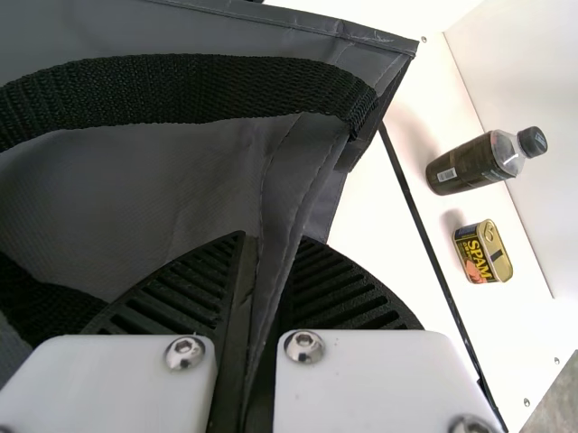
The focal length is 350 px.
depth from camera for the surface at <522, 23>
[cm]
63.7 cm.

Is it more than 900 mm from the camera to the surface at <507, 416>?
No.

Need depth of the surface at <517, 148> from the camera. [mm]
491 mm.

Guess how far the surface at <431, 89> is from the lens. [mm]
663 mm.

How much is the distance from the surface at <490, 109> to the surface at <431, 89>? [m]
0.154 m.

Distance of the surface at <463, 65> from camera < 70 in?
Yes.

